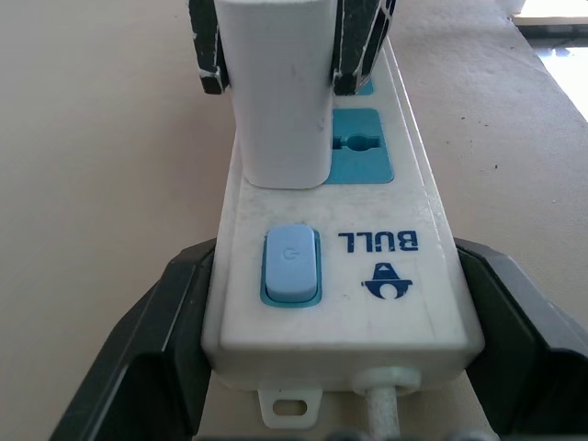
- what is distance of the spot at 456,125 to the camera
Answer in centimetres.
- 16 cm
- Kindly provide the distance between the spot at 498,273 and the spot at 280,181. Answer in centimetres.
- 5 cm
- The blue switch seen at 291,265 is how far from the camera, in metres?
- 0.08 m
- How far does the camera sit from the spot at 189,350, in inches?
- 3 in
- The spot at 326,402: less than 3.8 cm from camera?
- No
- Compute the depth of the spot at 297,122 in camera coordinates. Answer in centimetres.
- 8 cm
